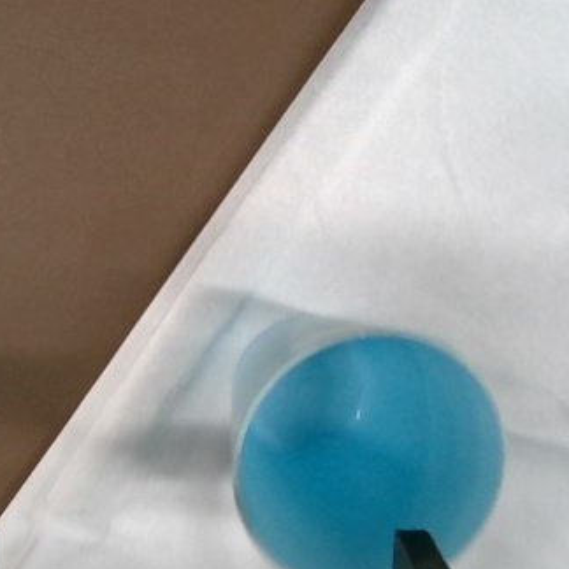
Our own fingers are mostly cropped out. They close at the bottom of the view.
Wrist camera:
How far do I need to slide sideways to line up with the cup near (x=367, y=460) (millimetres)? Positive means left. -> -59
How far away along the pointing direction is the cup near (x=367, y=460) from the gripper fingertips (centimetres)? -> 9.1
